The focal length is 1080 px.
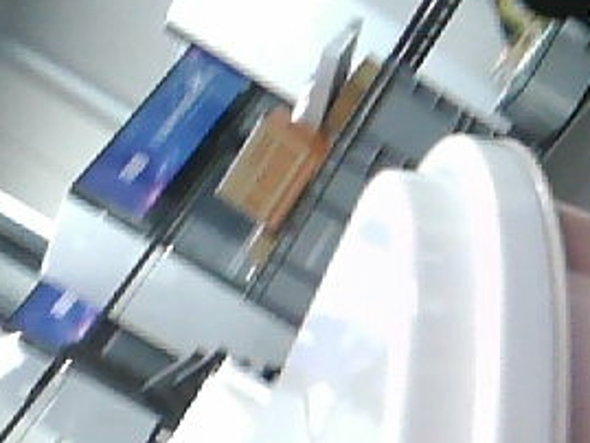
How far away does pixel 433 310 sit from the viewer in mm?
139

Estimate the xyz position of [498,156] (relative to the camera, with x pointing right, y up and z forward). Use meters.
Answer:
(0.031, 0.010, 0.164)

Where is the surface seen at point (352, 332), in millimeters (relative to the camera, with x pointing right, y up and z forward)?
(9, -18, 176)

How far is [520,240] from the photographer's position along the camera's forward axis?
0.148 m

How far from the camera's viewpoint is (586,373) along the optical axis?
0.145 meters

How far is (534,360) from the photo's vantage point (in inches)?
5.13

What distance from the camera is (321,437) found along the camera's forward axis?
173mm

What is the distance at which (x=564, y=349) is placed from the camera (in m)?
0.134

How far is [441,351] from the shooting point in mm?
132

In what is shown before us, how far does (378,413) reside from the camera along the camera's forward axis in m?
0.140

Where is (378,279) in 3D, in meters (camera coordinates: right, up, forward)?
(0.013, -0.009, 0.169)

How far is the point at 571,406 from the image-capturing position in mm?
138
